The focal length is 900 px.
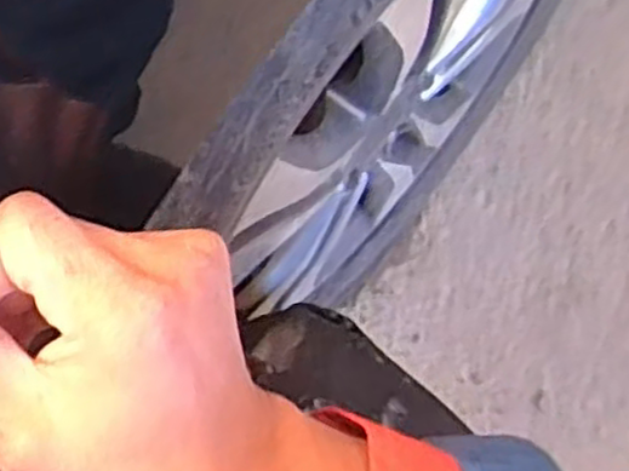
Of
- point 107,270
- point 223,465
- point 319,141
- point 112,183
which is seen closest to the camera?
point 107,270

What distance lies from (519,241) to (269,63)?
2.268 ft

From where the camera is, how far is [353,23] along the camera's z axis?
18.49 inches

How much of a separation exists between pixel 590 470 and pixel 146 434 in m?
0.806

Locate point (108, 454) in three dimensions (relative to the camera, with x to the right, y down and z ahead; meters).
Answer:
(-0.061, 0.065, 0.264)

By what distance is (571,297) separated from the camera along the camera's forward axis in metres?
1.061

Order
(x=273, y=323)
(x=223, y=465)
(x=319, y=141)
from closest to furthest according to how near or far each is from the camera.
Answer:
(x=223, y=465) → (x=319, y=141) → (x=273, y=323)

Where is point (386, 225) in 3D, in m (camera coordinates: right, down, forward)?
(0.071, -0.011, 0.942)

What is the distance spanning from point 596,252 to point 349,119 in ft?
1.705

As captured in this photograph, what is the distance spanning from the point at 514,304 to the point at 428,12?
0.516 m

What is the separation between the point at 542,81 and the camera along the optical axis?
114.5 centimetres

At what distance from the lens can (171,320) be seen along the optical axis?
10.02 inches

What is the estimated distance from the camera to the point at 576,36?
116.6 cm

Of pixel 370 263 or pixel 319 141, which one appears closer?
pixel 319 141

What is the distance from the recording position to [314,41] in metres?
0.458

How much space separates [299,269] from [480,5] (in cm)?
26.4

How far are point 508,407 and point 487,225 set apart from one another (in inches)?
8.48

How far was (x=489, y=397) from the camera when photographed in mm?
982

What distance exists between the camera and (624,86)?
1.162 meters

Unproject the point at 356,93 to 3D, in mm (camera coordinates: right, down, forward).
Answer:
(29, -103, 654)

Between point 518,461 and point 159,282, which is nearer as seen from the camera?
point 159,282

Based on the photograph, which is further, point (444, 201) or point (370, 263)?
point (444, 201)

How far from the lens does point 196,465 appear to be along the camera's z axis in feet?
0.906
